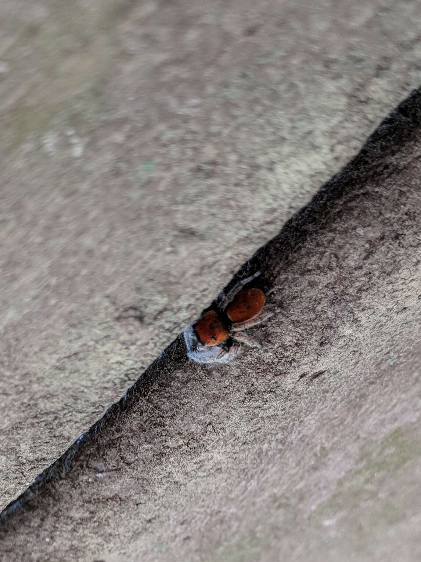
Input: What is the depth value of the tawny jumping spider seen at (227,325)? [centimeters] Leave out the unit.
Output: 8
